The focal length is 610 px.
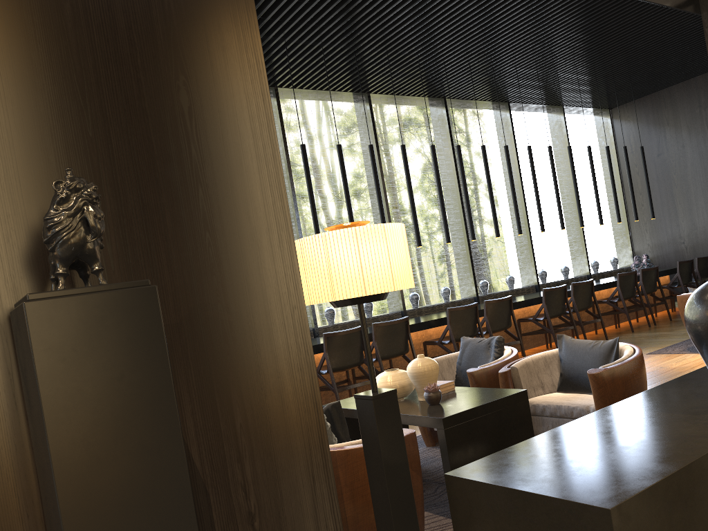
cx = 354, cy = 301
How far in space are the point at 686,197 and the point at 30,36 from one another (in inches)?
473

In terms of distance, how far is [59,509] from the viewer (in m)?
1.09

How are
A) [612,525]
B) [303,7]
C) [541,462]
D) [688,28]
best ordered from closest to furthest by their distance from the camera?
[612,525]
[541,462]
[303,7]
[688,28]

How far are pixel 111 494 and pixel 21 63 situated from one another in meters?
0.98

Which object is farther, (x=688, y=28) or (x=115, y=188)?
(x=688, y=28)

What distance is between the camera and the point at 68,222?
116 cm

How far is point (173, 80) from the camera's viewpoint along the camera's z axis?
158 centimetres

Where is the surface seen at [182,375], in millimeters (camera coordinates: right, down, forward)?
(-426, 184, 1525)

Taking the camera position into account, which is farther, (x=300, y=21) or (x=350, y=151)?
(x=350, y=151)

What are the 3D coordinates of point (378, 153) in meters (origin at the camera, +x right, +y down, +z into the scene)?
(0.35, -2.13, 8.75)

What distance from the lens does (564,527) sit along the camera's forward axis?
5.12 ft

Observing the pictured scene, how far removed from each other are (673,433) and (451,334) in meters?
4.64

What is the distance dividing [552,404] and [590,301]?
5.12 meters

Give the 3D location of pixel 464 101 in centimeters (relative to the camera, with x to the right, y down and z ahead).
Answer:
(179, -324, 989)

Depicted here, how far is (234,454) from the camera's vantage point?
1581 mm

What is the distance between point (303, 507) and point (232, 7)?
1.39m

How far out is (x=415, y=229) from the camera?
24.5 feet

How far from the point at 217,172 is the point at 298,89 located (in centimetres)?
691

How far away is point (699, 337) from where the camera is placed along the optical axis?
210 cm

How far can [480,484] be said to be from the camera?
1.79 metres

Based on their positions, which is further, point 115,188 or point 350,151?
point 350,151

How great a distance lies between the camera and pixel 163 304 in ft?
4.96

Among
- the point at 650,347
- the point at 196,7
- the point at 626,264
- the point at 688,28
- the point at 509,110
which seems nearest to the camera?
the point at 196,7
